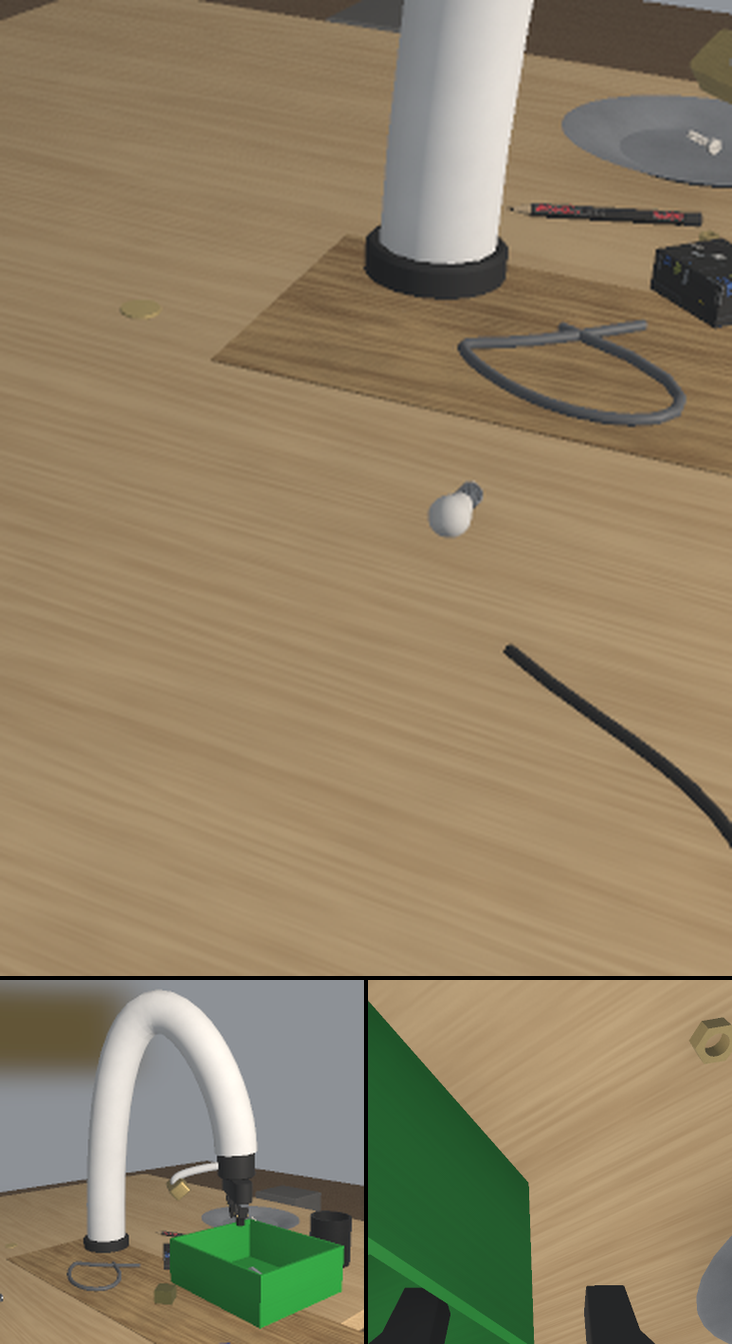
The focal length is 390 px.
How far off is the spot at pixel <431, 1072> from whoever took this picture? 138 mm
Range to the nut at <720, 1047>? 136 mm
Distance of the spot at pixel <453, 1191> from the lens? 118 mm
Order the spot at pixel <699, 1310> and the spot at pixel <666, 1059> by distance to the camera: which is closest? the spot at pixel <666, 1059>
